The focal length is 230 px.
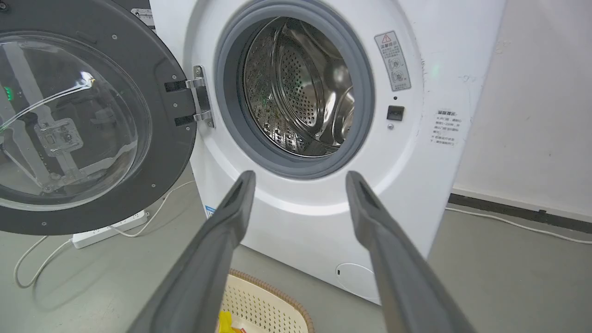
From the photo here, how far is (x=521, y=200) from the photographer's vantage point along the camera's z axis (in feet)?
2.461

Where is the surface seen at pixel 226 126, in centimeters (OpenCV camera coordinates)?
(-16.3, -8.8, 53.7)

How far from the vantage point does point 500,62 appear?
62.9 centimetres

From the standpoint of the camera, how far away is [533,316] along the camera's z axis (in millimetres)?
499

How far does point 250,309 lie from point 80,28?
0.627m

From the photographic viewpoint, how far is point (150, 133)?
450 mm

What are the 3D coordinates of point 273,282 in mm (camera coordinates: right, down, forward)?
(-59, 326, 619)

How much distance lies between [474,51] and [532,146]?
68.5cm

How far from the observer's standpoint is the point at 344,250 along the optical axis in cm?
49.8

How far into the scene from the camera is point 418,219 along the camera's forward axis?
1.246 feet

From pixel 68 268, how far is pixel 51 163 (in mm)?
540

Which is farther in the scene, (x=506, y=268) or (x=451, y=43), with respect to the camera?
(x=506, y=268)

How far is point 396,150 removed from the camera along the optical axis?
364 millimetres

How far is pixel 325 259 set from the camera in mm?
541

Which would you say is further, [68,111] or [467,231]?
[467,231]

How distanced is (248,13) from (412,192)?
41.2cm

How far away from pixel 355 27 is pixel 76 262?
40.88 inches

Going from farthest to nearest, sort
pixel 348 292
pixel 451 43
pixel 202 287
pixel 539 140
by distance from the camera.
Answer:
pixel 539 140, pixel 348 292, pixel 451 43, pixel 202 287

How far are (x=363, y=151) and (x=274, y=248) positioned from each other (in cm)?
38.4

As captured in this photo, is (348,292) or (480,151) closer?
(348,292)

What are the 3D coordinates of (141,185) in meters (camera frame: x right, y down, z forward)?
(-0.341, 0.047, 0.498)

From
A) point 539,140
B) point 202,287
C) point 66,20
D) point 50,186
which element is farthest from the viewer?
point 539,140

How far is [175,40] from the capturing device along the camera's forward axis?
0.470 m
